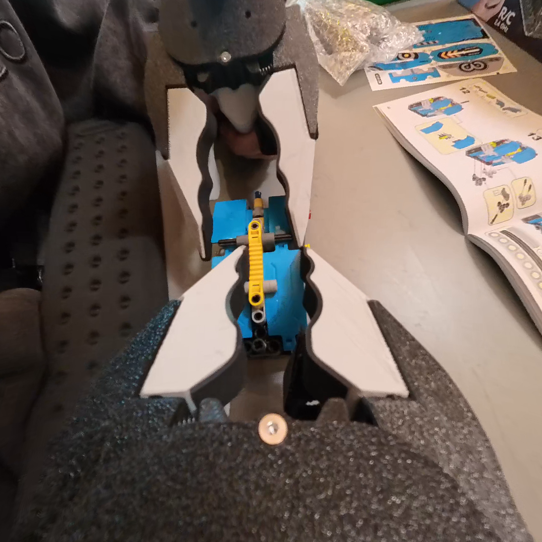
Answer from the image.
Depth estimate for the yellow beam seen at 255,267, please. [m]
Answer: 0.144
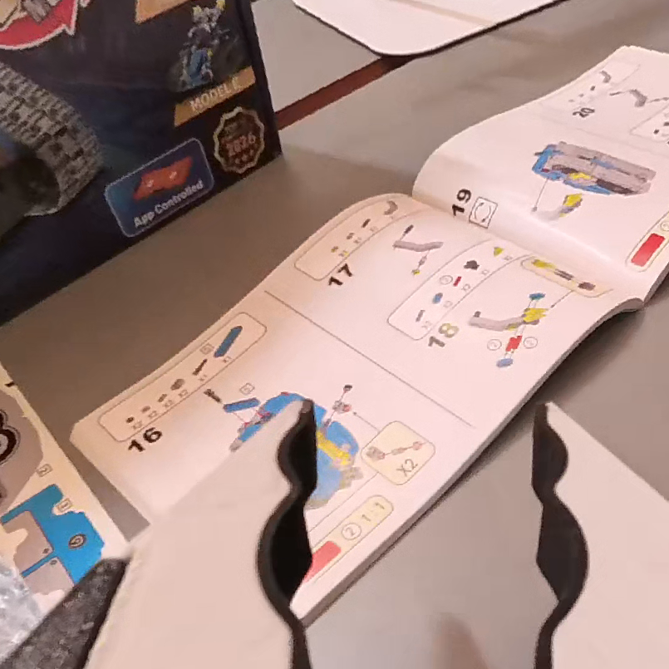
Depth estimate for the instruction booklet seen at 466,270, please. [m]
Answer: 0.261
